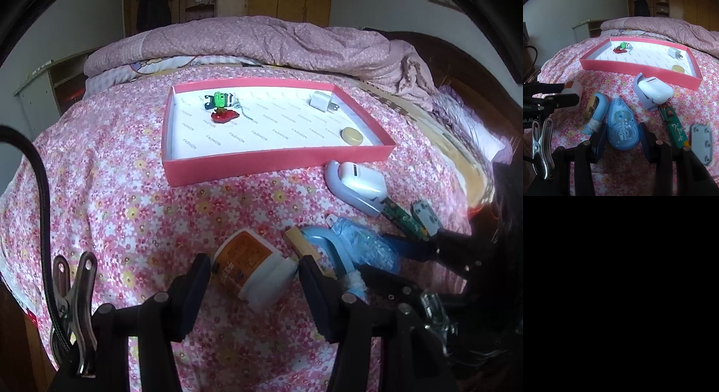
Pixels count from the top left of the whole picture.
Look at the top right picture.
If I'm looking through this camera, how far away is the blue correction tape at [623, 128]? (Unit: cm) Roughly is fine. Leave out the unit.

11

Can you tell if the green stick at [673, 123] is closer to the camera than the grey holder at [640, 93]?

Yes.

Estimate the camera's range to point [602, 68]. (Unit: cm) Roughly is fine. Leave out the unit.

20

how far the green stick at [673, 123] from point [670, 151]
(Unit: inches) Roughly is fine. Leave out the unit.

2

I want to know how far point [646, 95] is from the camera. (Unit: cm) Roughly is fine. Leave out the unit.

13

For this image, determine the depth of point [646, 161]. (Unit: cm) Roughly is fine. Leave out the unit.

9

